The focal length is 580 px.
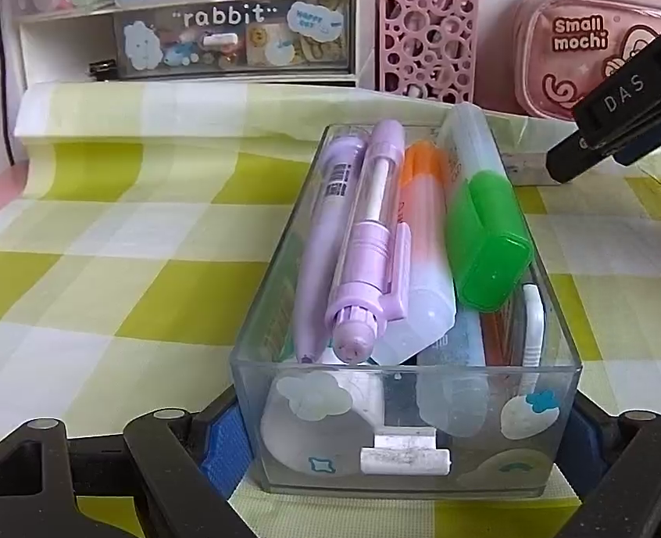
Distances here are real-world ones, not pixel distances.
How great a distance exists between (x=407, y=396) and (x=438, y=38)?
32.7cm

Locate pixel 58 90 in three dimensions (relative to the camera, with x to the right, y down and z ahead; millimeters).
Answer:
(-152, -95, 288)

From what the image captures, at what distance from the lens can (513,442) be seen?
4.52 inches

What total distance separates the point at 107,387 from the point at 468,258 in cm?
11.8

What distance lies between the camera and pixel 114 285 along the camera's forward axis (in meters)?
0.227

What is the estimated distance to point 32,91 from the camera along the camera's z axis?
28.5 cm

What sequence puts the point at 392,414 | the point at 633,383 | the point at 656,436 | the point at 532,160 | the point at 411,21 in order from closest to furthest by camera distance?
the point at 656,436
the point at 392,414
the point at 633,383
the point at 532,160
the point at 411,21

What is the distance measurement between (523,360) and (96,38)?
357 millimetres

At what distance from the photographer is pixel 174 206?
0.289m

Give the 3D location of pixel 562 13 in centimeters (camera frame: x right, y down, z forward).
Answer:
(14.5, -16.4, 32.8)

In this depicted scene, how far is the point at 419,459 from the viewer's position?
0.118 m

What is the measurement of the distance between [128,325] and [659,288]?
203mm

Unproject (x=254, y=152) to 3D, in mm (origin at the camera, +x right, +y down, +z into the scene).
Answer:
(-44, -65, 324)

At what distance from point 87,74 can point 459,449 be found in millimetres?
352

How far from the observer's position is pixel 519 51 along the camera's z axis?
0.351 metres

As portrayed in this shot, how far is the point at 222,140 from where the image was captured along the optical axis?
1.021 ft

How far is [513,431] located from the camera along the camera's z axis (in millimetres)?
113

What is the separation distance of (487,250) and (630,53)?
0.290 meters

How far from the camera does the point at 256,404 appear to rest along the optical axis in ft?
0.385

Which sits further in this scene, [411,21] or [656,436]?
[411,21]

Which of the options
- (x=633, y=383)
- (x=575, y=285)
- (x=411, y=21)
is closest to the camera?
(x=633, y=383)

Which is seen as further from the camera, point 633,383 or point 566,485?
point 633,383

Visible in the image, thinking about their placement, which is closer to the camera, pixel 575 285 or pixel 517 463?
pixel 517 463
